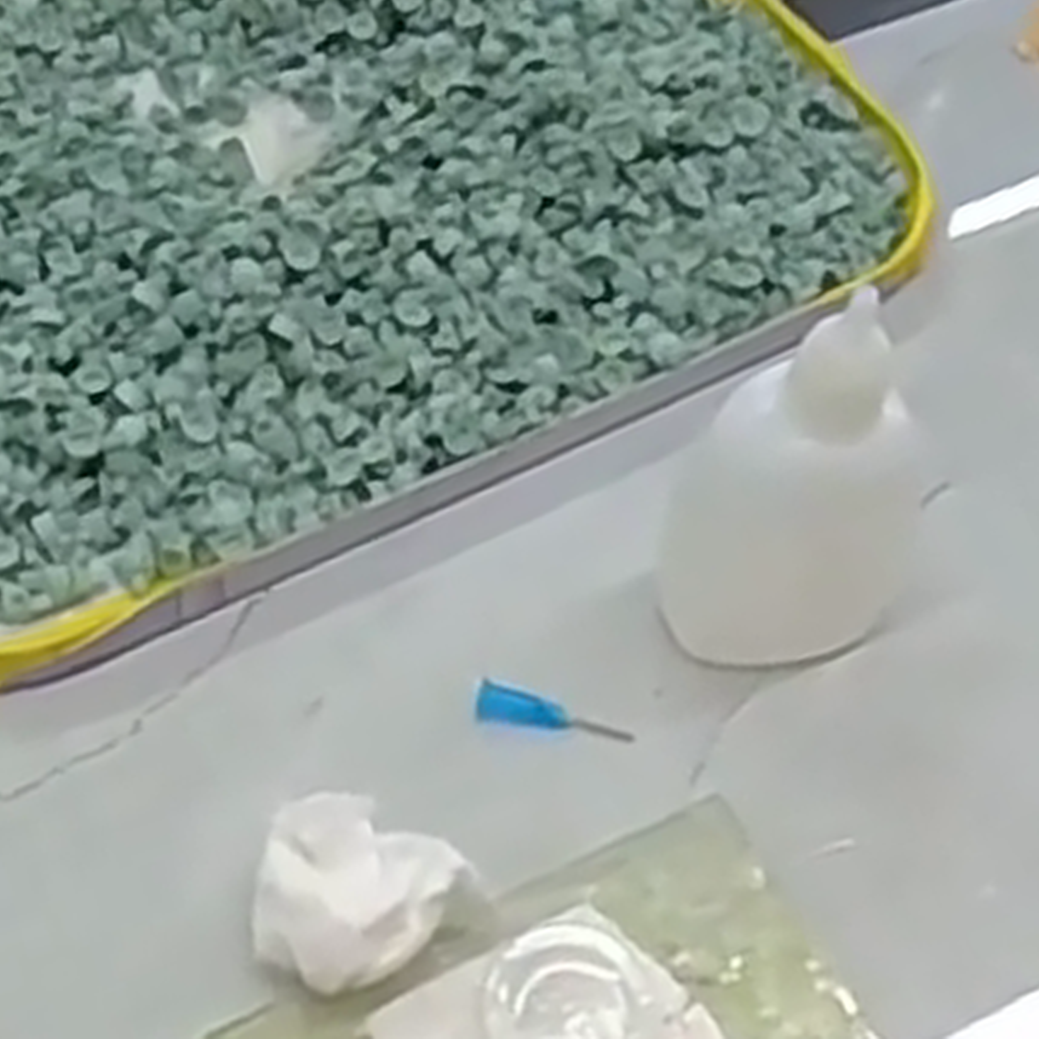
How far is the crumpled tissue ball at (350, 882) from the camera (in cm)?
31.2
